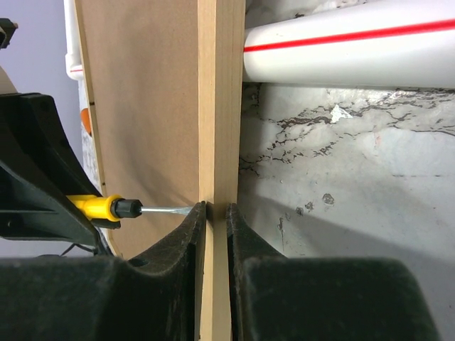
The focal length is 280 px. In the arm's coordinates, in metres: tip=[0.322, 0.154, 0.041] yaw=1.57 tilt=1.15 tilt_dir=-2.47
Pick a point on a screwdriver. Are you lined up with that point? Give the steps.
Screwdriver: pixel (112, 207)
Going straight down, the gripper lands at: (218, 209)
Offset right in the image ≈ -0.079 m
Offset up in the image ≈ -0.007 m
Image right, in the arm's axes = (cos(yaw), sin(yaw)) = (cos(1.57), sin(1.57)) = (0.001, 1.000)
Image up, in the arm's axes = (-sin(yaw), cos(yaw)) = (-1.000, 0.001)
Move = offset right * image right + offset up * image up = -0.079 * (0.001, 1.000) + (-0.007) * (-1.000, 0.001) = (0.007, -0.079) m
Target = tip + move = (0.322, 0.154) + (0.007, -0.079) = (0.329, 0.075) m
Distance to move = sqrt(0.007^2 + (-0.079)^2) = 0.079 m
Lined up (within 0.02 m)? 0.079 >= 0.02, so no
